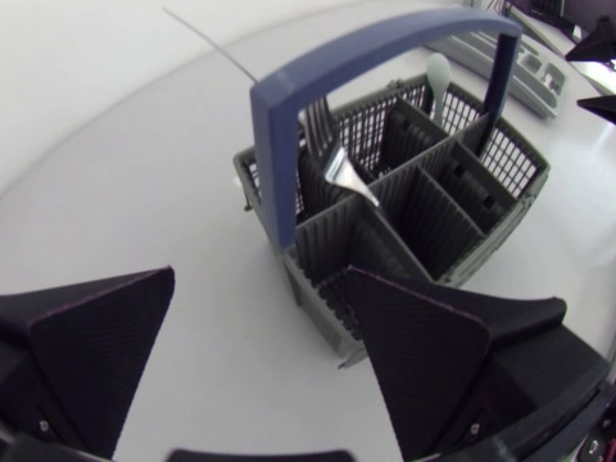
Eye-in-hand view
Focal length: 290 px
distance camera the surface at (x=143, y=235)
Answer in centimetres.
30.5 cm
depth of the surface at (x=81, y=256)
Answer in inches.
11.6 in
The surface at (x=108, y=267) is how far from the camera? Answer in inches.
11.2 in
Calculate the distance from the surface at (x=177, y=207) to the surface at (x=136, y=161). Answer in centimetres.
13.4 cm
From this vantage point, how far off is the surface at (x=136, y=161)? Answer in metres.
0.371 m
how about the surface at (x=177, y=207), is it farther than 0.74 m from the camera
no
